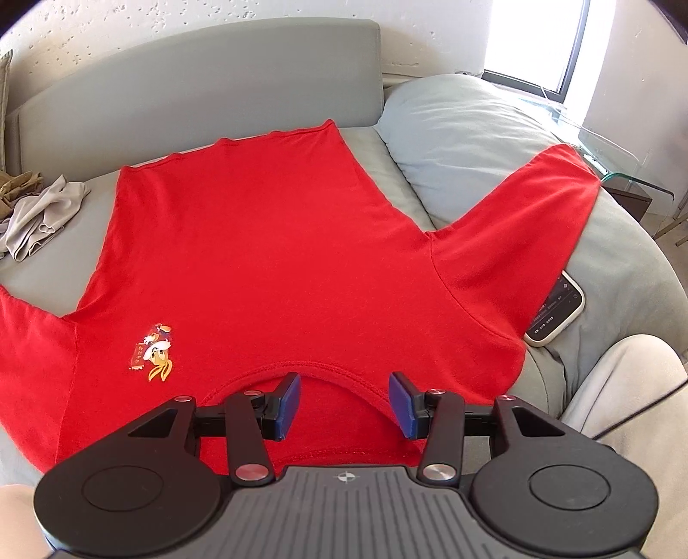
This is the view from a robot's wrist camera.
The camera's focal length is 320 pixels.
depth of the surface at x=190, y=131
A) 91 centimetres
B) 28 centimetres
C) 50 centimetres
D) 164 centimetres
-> C)
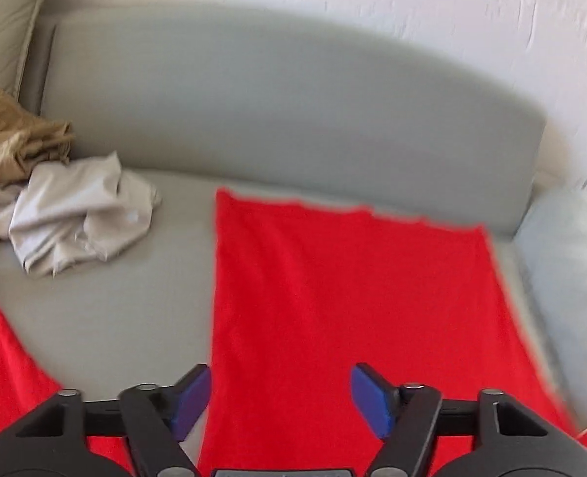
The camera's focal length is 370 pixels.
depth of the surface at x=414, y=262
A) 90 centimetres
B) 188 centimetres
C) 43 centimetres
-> C)
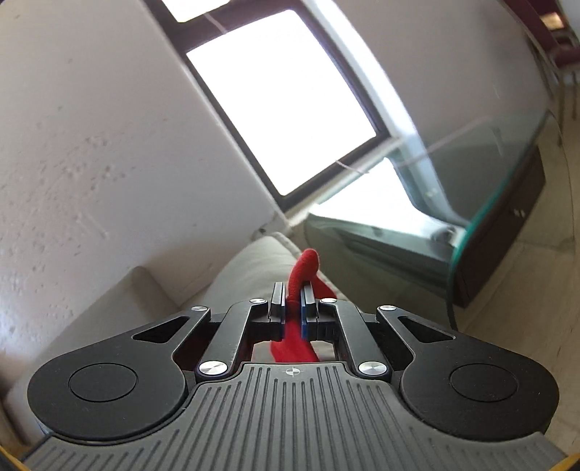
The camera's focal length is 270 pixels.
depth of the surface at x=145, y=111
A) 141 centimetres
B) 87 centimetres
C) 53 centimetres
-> C)
